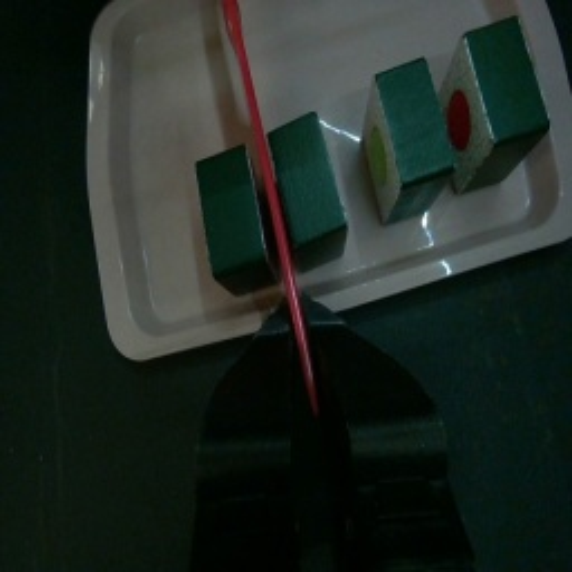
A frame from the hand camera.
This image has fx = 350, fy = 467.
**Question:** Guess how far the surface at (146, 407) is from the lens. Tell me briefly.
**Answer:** That's 17 centimeters.

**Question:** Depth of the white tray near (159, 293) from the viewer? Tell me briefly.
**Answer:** 18 centimeters, roughly.

